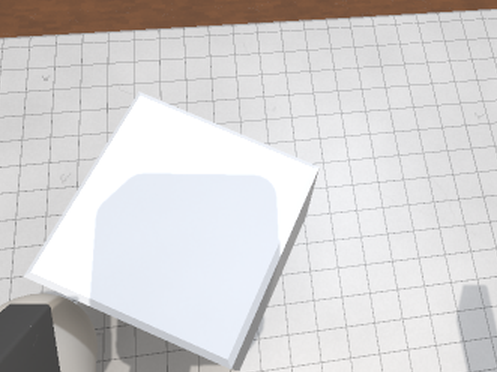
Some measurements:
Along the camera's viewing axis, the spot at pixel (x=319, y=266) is 7.0 inches out.
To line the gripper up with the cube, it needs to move 1.5 inches to the left.
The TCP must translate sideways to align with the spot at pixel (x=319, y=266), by 0.4 inches to the left.
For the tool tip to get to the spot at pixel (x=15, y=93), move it 4.3 inches to the left, 1.0 inches up and 3.8 inches forward.
